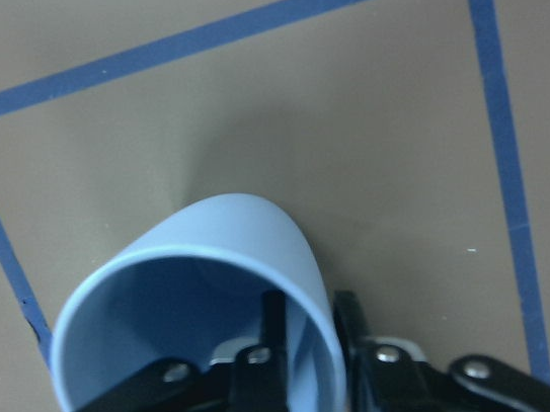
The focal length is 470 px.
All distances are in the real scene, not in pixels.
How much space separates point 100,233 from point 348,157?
12.2cm

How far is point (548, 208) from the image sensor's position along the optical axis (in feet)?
0.69

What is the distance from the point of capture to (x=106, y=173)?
217 mm

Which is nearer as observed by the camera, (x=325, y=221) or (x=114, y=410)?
(x=114, y=410)

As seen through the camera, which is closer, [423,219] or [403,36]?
[403,36]

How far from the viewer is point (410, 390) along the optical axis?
0.318 ft

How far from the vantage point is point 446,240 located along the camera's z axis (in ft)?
0.71

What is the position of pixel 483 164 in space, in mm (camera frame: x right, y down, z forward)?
(91, -18, 207)

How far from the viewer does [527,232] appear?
0.702 ft

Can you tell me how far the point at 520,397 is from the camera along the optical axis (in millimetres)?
96

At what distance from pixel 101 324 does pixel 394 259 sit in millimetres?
134

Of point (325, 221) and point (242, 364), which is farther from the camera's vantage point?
point (325, 221)

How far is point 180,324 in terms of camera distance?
0.19m

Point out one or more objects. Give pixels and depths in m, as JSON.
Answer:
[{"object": "cup", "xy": [239, 237], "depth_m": 0.133}]

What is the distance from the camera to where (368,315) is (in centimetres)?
22.9

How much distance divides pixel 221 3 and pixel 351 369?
151mm

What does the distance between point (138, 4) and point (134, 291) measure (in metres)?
0.12

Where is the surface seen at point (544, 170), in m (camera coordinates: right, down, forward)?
(0.118, -0.015, 0.206)
